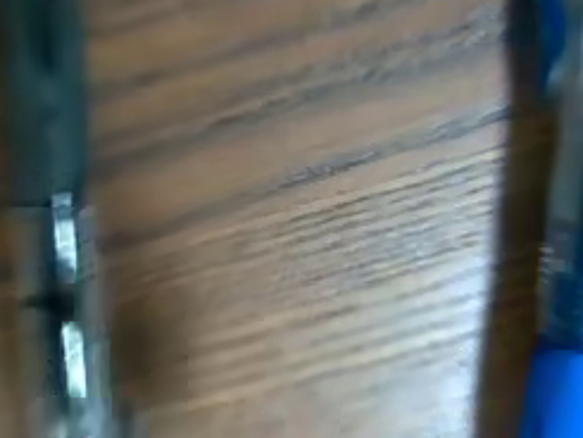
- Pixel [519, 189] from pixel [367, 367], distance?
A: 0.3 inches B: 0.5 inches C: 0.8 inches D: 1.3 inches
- D
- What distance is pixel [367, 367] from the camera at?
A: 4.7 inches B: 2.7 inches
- A
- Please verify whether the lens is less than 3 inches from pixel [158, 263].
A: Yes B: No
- B
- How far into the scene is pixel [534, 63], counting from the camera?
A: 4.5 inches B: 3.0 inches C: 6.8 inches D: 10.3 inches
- A
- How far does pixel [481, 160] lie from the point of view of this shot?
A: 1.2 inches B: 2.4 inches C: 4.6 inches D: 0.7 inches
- C
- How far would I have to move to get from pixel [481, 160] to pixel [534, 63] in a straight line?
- 0.6 inches
